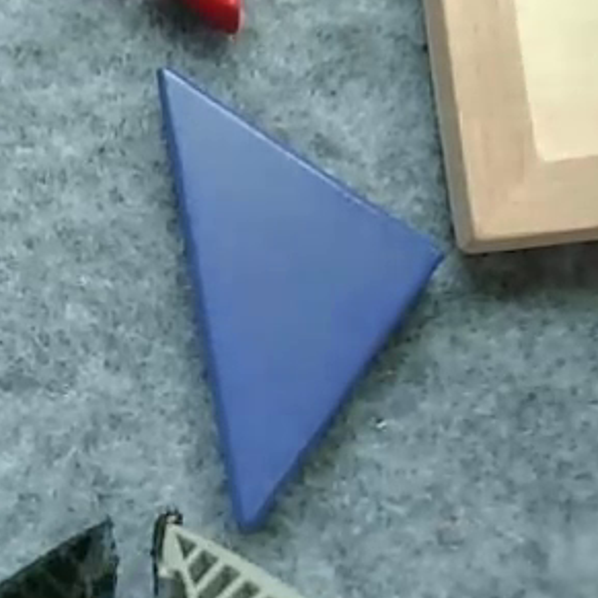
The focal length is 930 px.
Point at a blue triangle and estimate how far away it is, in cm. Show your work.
Location: (305, 272)
Opposite edges: (195, 301), (438, 258)
Span in pixels = sqrt((438 - 195)^2 + (301 - 258)^2) = 247 px
Actual span: about 3.3 cm
Distance = focal length * actual span / span in pixels = 930 * 3.3 / 247 = 12.4 cm
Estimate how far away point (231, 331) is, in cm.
12.6
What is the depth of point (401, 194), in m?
0.14
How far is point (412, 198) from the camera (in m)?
0.14
